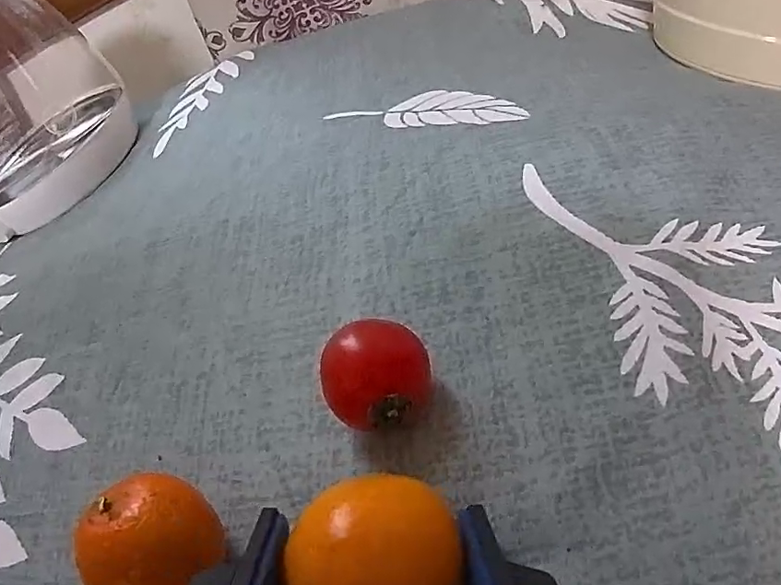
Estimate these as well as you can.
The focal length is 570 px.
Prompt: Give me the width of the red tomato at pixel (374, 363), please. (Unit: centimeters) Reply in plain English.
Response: That'd be about 2.8 centimeters.

